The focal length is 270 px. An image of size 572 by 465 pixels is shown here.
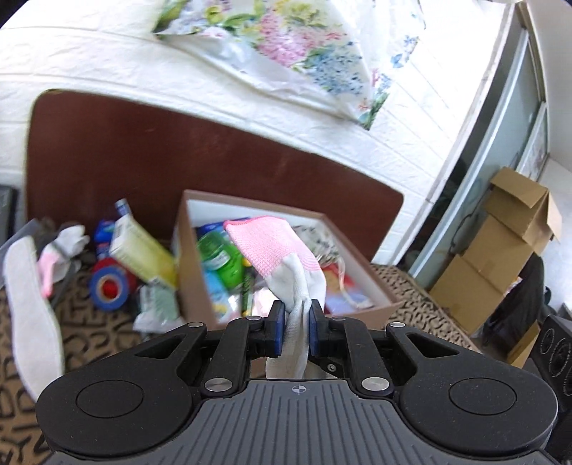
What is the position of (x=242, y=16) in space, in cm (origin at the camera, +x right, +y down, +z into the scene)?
(-8.0, -33.3, 28.0)

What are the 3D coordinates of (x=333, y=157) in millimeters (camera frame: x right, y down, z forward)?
(80, -187, 565)

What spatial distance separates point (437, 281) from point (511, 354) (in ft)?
2.22

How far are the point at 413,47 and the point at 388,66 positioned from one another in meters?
0.09

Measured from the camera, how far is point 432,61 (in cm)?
52.7

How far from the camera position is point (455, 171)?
88.9 cm

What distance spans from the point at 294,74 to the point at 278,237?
33.7 cm

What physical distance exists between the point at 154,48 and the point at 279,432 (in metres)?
0.45

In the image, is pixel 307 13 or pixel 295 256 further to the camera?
pixel 307 13

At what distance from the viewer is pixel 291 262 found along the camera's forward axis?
151mm

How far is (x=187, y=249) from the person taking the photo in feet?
1.08

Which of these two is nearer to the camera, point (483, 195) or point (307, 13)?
point (307, 13)

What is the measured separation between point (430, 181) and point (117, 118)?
0.90 metres

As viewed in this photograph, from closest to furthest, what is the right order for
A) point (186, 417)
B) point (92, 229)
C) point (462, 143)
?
point (186, 417), point (92, 229), point (462, 143)

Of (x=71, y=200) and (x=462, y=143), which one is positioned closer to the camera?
(x=71, y=200)

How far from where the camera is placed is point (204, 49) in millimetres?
299

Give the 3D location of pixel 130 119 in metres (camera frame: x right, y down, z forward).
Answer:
(-0.242, -0.180, 0.303)

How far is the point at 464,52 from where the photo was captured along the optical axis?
550 mm

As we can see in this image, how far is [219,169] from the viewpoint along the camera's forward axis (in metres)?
0.42

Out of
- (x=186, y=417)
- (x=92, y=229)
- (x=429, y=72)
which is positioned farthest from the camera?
(x=429, y=72)

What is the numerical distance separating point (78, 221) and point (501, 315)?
2.50 meters

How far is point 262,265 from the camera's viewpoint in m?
0.15

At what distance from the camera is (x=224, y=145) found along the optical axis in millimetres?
403
